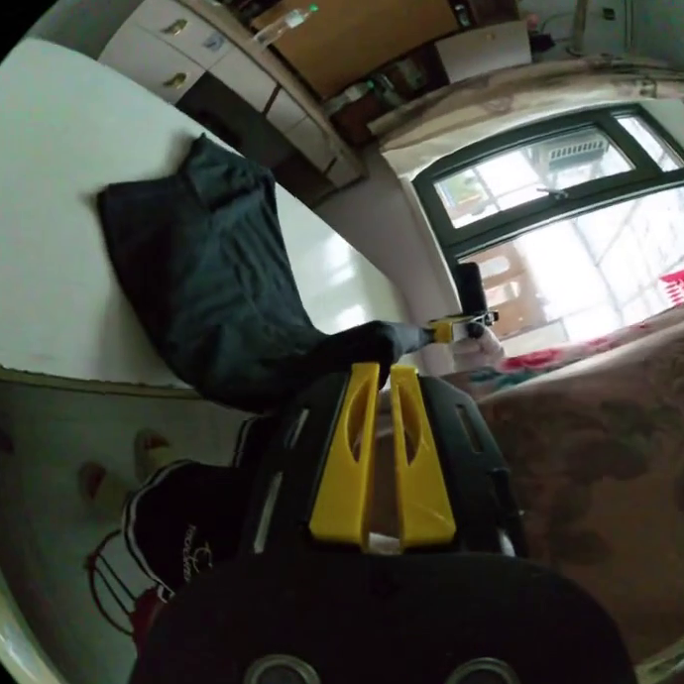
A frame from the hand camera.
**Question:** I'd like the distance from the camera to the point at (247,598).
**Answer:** Somewhere near 1.6 inches.

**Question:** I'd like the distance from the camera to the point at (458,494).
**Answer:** Somewhere near 2.4 inches.

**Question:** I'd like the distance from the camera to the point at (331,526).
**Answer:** Somewhere near 2.3 inches.

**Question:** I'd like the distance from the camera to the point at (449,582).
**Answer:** Somewhere near 1.5 inches.

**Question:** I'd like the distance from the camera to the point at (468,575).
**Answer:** Somewhere near 1.5 inches.

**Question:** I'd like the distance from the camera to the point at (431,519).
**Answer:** Somewhere near 2.2 inches.

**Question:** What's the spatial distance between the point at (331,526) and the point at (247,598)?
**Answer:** I get 1.1 inches.

